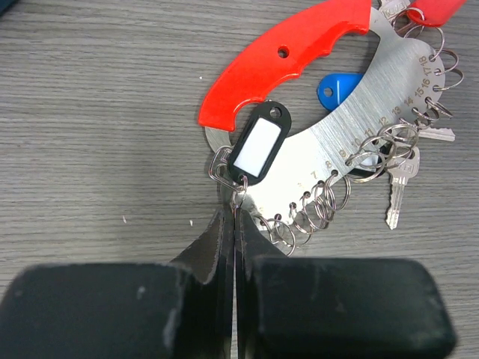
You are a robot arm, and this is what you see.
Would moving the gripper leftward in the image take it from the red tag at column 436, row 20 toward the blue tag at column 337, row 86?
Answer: yes
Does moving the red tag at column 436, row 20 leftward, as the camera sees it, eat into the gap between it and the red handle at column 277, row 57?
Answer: yes
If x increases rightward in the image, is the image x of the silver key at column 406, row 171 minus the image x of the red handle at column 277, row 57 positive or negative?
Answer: positive
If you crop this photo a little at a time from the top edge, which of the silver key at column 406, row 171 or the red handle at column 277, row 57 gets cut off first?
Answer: the red handle
